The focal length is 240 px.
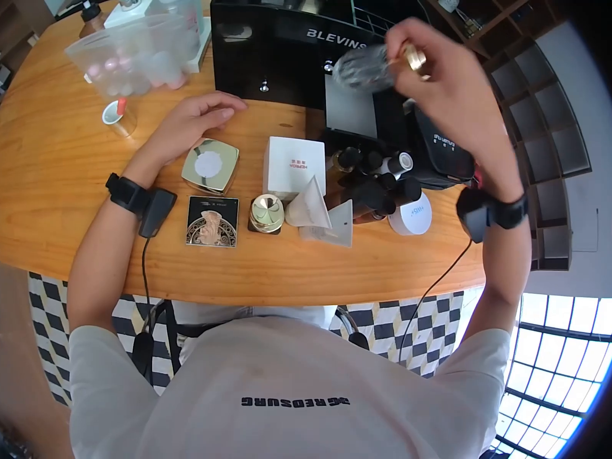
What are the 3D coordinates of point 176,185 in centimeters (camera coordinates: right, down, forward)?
(-18.5, -6.4, 29.8)

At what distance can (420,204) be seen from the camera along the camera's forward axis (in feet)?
1.227

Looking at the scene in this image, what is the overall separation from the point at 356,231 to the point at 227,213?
0.657 feet

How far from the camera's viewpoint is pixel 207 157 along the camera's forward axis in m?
0.271

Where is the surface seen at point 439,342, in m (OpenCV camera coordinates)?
(1.034, 0.825, 1.410)

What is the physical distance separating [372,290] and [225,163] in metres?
0.301

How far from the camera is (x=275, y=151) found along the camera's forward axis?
0.273 m

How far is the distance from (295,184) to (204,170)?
0.380 feet

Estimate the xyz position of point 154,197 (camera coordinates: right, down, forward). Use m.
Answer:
(-0.190, -0.042, 0.252)

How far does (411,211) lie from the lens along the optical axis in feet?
1.193

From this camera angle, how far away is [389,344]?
4.101 feet

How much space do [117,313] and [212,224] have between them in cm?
107.1

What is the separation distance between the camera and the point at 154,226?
262 millimetres

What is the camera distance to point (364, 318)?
121.2cm

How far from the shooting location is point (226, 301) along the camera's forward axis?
1.027 ft

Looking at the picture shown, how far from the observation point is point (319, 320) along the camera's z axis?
20.16 inches
